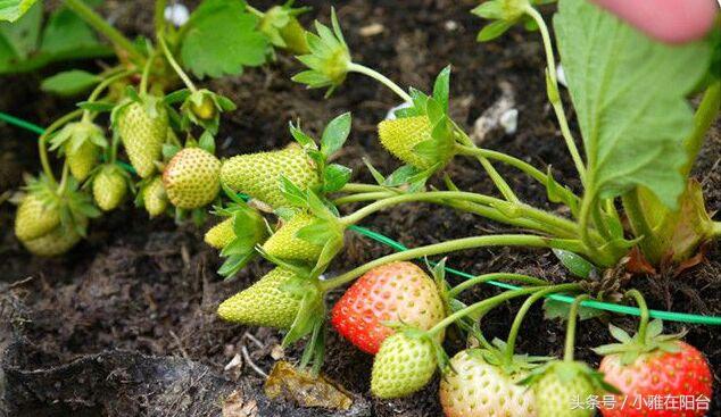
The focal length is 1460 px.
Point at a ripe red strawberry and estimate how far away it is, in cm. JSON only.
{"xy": [387, 305], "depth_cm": 43.0}
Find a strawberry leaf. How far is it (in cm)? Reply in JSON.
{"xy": [69, 82], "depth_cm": 55.2}
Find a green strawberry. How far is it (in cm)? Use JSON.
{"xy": [270, 173], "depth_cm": 44.7}
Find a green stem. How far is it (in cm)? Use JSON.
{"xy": [446, 250], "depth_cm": 43.8}
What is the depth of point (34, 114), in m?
0.59
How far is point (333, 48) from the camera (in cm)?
47.8
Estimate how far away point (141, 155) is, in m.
0.50
